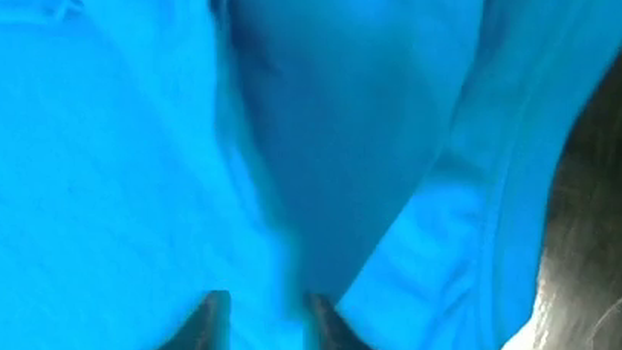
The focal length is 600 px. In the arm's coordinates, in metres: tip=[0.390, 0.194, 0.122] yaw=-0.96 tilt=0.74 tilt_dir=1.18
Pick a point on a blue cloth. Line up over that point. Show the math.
Blue cloth: at (6, 129)
Spot straight below the gripper: (380, 216)
Gap right in the image ≈ -0.211 m
Gap up in the image ≈ 0.026 m
Image right, in the arm's axes = (cos(yaw), sin(yaw)) = (cos(-0.96), sin(-0.96)) = (0.574, -0.819)
Image up, in the arm's axes = (-sin(yaw), cos(yaw)) = (0.819, 0.574)
Move = gap right × image right + gap up × image up = -0.211 × (0.574, -0.819) + 0.026 × (0.819, 0.574) = (-0.100, 0.188) m
New position = tip + move = (0.390, 0.194) + (-0.100, 0.188) = (0.290, 0.382) m
Length of the move = √((-0.100)² + 0.188²) = 0.213 m
Lined up before moving (within 0.02 m)? 0.213 ≥ 0.02, so no
